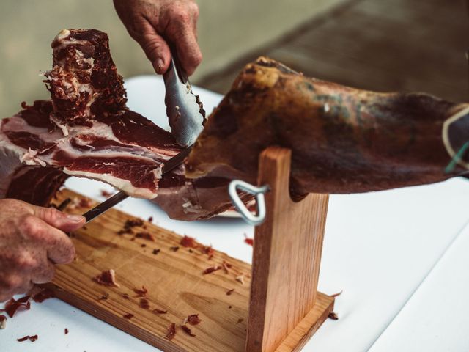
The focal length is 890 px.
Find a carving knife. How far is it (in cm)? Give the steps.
Pixel: (124, 195)
Endpoints: (86, 218), (191, 148)
Span in the image = √((191 - 86)² + (218 - 148)²) = 126 px
Physical span ≈ 16.5 cm
Distance = focal length × physical span / span in the image = 890 × 16.5 / 126 = 116.5 cm
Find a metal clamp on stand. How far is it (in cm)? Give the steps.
Pixel: (242, 206)
Endpoints: (235, 180), (261, 222)
Span in the image = √((261 - 235)² + (222 - 180)²) = 49 px
Physical span ≈ 5.6 cm
Distance = focal length × physical span / span in the image = 890 × 5.6 / 49 = 101.7 cm
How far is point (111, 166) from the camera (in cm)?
119.6
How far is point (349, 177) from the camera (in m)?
1.03
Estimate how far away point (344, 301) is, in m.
1.26
